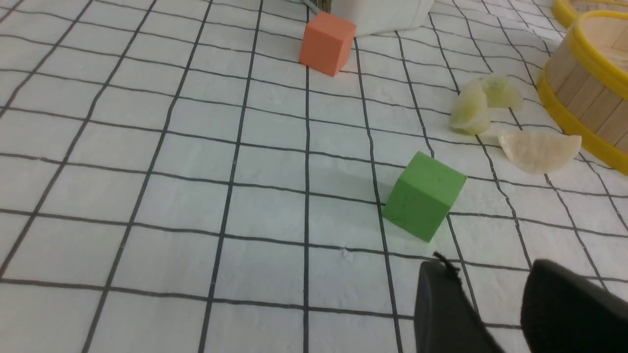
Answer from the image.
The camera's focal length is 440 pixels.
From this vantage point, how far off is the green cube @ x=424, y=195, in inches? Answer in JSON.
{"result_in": 10.3}
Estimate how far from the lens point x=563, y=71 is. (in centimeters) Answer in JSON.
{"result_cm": 41.7}
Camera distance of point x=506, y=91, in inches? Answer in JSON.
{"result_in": 16.1}
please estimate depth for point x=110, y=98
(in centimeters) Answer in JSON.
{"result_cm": 31.1}
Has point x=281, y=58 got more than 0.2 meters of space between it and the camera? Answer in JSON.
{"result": true}
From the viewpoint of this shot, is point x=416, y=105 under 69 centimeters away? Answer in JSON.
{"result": true}
